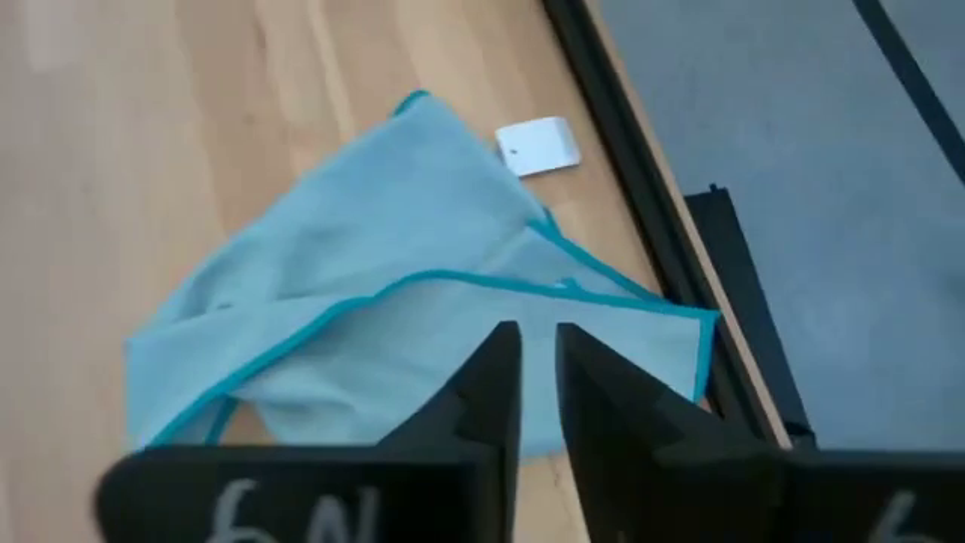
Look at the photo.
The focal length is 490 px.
Where the small white tag is the reference, is the light blue microfiber towel at 377,287 right or left of it in the photo?
left
in the photo, does the light blue microfiber towel at 377,287 have to go down or up to get to the small white tag?
up
